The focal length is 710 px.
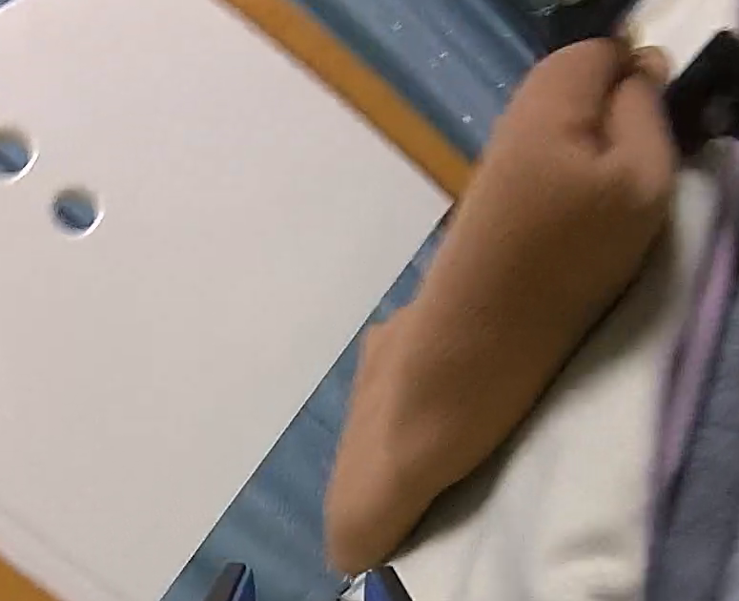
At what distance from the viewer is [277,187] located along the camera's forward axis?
0.356 m

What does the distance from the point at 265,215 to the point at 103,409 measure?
0.125 meters

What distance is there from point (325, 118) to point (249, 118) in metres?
0.045

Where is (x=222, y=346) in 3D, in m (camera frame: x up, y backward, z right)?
(-0.021, -0.323, -0.068)

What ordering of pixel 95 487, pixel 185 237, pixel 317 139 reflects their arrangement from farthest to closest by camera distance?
pixel 317 139, pixel 185 237, pixel 95 487

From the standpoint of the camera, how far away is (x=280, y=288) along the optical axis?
0.346m

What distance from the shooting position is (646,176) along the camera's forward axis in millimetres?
142

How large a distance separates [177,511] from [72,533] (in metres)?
0.049

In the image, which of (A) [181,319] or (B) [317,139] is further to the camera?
(B) [317,139]

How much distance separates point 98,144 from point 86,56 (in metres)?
0.050

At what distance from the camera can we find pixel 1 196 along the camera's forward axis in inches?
11.06

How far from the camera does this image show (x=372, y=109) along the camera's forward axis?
399 millimetres

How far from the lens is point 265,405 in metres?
0.330

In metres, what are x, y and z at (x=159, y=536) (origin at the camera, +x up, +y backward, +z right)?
(-0.102, -0.287, -0.091)

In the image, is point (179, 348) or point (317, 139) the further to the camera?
point (317, 139)

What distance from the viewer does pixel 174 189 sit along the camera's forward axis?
1.070 ft

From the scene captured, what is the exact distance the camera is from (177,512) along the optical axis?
0.295 metres

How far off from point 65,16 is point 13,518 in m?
0.243

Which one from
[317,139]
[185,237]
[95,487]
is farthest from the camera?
[317,139]

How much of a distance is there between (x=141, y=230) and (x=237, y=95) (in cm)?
9.3

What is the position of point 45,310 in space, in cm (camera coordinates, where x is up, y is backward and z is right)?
(-0.1, -28.1, -13.8)

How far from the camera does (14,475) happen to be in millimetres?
256
